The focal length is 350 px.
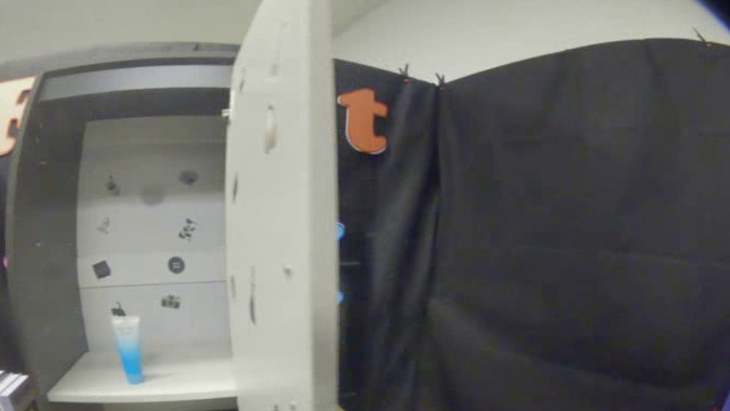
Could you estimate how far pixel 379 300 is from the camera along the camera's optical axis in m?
1.152

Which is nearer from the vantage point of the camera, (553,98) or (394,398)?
(553,98)

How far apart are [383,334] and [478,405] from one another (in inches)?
17.86

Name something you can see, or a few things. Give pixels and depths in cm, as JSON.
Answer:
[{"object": "grey cabinet", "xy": [57, 242], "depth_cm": 48.7}]

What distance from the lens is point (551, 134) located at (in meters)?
0.992

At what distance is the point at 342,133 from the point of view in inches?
45.07

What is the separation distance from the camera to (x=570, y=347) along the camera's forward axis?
81.2cm

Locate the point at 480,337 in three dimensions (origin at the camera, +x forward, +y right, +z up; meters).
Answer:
(1.060, 0.399, -0.481)

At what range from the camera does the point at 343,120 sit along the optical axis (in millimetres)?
1152

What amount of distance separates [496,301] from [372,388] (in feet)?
1.902

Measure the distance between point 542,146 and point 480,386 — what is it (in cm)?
92.3

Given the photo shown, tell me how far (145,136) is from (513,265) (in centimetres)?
109.5

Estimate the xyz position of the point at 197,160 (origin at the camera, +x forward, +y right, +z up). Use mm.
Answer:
(760, -379, 138)

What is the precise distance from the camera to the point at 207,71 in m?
0.502

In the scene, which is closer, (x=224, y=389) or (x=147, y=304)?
(x=224, y=389)

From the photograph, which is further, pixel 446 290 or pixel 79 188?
pixel 446 290

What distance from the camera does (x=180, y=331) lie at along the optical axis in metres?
0.668

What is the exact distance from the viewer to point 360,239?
45.10 inches
